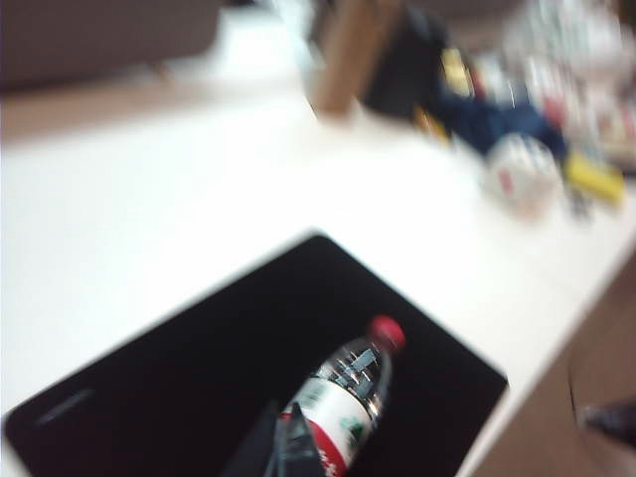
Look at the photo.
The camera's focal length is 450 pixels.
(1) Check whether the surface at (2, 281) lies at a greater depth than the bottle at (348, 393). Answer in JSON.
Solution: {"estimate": true}
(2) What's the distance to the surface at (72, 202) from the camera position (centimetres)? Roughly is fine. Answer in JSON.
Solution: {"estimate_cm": 50}
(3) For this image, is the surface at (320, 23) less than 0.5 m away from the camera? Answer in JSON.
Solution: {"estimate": false}
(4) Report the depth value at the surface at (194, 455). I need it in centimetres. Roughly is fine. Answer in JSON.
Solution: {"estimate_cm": 34}
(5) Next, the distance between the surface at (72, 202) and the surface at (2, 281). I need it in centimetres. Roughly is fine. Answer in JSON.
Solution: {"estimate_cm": 12}
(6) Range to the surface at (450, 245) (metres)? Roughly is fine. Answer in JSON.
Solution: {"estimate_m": 0.62}
